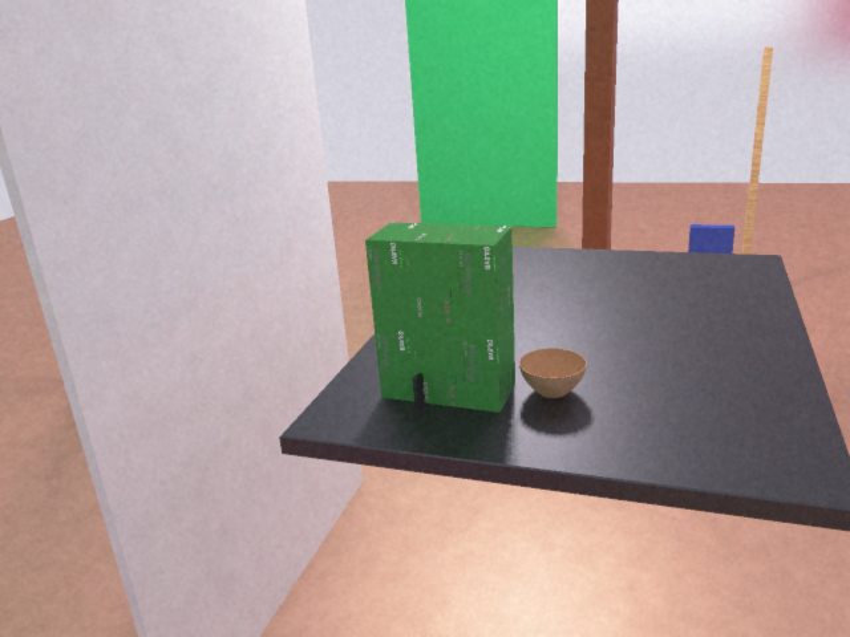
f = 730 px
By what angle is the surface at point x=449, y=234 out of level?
0 degrees
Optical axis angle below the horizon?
23 degrees
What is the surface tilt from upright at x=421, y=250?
1 degree
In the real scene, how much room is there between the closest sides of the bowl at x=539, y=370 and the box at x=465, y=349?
10 mm
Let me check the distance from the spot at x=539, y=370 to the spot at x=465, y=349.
149 mm
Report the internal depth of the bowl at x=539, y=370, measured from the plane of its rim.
38 mm
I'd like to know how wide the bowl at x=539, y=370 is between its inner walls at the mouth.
91 mm
